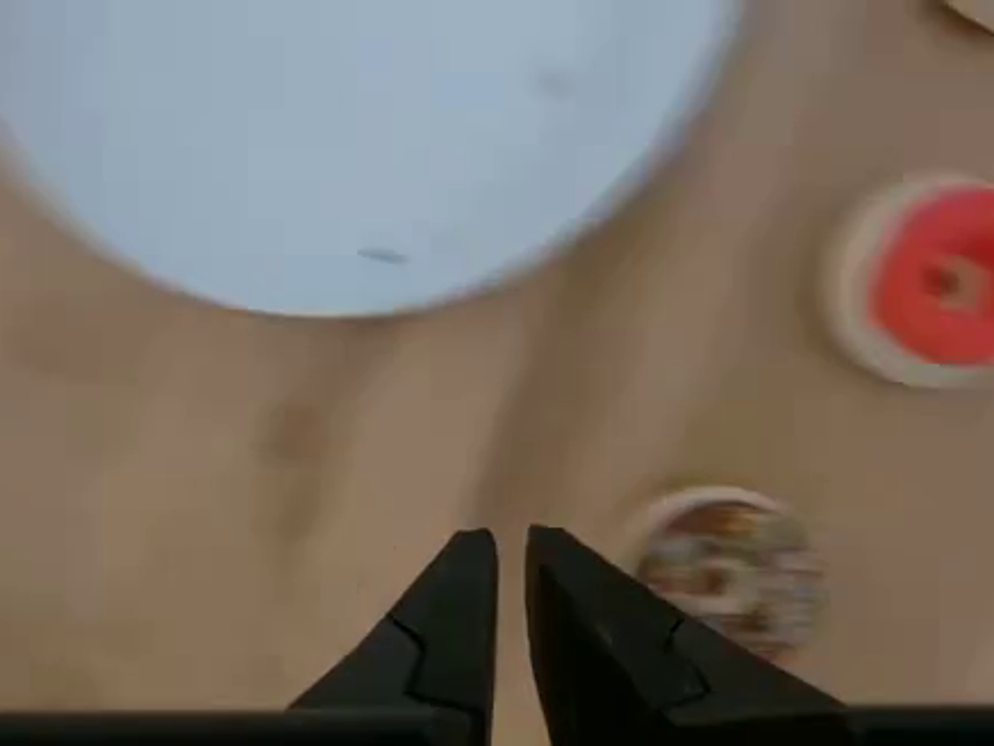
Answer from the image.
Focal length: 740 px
**Question:** Trimming the image upward from its lower edge, which of the red donut at (x=951, y=271) or the brown donut at (x=729, y=565) is the first to be trimmed off?
**Answer:** the brown donut

**Question:** The brown donut at (x=729, y=565) would end up on which side, left or right, if the picture were turned through 180°?
**Answer:** left

**Question:** An arrow in the image starts at the red donut at (x=951, y=271) and ends at the brown donut at (x=729, y=565). Ignoring vertical movement, which way does it point, right or left?
**Answer:** left

**Question:** For someone standing in front of the camera and facing it, is the red donut at (x=951, y=271) to their left or right?
**Answer:** left

**Question:** Suppose the wrist-camera picture is spun 180 degrees. Of the red donut at (x=951, y=271) or the brown donut at (x=729, y=565), which ends up closer to the image's bottom?
**Answer:** the red donut

